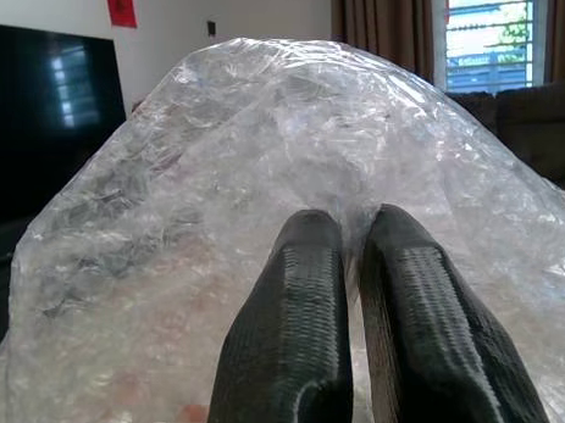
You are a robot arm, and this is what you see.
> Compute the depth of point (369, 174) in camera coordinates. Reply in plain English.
Relative to the camera, point (369, 174) sits at a depth of 10.5 cm.
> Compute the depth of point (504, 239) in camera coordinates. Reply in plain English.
Relative to the camera, point (504, 239) sits at a depth of 11.2 cm.
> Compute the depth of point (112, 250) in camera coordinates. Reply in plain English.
Relative to the camera, point (112, 250) sits at a depth of 13.3 cm.
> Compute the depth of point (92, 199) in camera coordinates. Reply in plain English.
Relative to the camera, point (92, 199) sits at a depth of 13.9 cm.
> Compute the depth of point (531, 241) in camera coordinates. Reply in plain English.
Relative to the camera, point (531, 241) sits at a depth of 11.2 cm.
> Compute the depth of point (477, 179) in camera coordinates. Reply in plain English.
Relative to the camera, point (477, 179) sits at a depth of 11.6 cm.
